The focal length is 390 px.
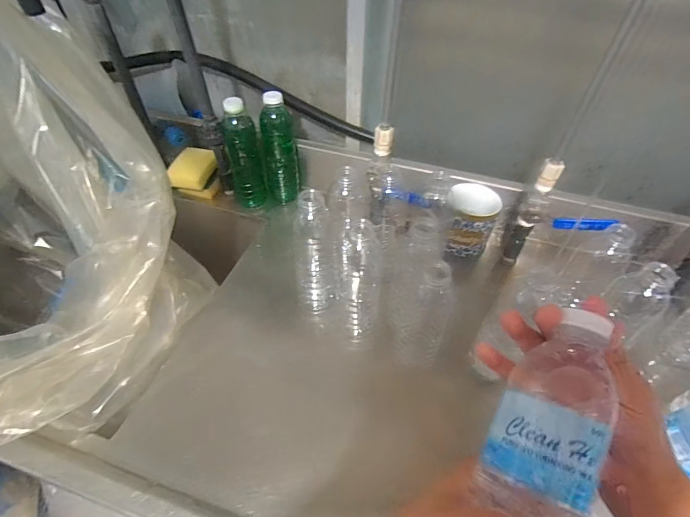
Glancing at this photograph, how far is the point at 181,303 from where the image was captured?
1.848 feet

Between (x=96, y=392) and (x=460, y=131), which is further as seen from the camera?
(x=460, y=131)

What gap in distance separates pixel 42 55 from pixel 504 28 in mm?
713

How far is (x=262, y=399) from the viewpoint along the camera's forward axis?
0.610 m

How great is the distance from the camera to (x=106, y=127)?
0.454 m

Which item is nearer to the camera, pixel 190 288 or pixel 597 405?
pixel 597 405

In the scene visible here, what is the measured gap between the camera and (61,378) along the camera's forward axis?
1.571 ft

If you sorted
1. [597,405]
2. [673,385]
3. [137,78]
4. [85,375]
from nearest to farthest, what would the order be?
[597,405] → [85,375] → [673,385] → [137,78]

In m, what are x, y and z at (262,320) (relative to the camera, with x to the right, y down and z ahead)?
(-0.142, 0.107, 0.670)

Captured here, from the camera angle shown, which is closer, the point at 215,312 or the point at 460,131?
the point at 215,312

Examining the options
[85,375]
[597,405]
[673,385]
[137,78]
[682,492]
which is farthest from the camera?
[137,78]

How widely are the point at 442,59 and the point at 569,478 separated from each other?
29.23 inches

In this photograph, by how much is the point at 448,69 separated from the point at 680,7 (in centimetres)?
39.8

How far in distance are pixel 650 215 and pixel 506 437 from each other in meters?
0.593

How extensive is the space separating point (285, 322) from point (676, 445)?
53.9 centimetres

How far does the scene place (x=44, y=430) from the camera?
47.1 cm

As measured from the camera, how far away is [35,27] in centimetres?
44.5

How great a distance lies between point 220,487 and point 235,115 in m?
0.537

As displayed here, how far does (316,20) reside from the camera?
2.300 ft

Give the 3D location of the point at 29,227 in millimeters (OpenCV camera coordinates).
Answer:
(-567, -55, 709)

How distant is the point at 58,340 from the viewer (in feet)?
1.562

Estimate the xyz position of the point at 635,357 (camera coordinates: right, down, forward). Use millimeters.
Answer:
(444, 152, 579)

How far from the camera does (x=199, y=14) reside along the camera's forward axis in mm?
754
